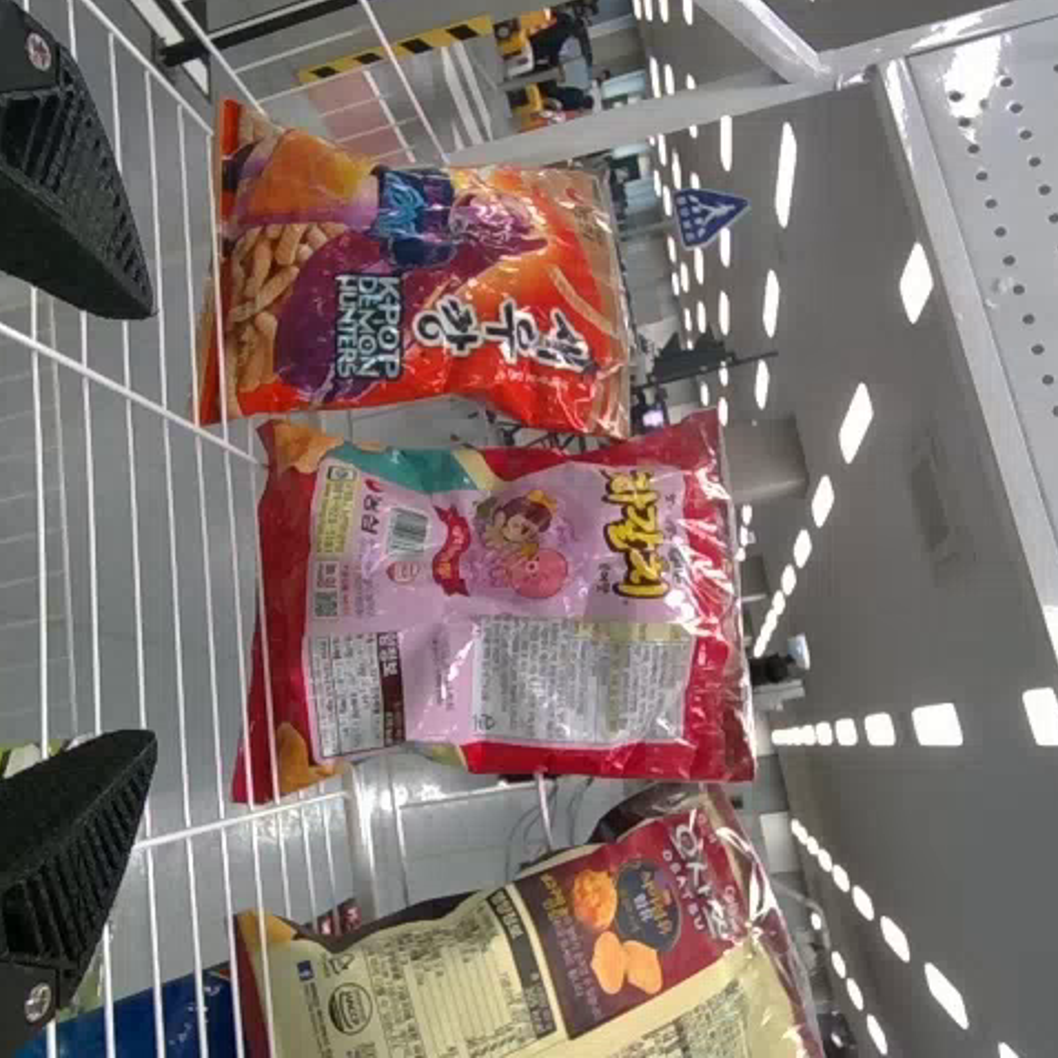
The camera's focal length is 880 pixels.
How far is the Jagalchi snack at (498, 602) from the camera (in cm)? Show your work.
True size ≈ 21.9 cm
Opposite edges: (263, 611), (735, 594)
Size in the image = √((735 - 263)² + (611 - 594)²) = 472 px
Depth = focal length × true size / size in the image = 880 × 21.9 / 472 = 40.8 cm
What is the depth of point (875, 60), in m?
0.468
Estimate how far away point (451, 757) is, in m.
0.395
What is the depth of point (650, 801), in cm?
41.9
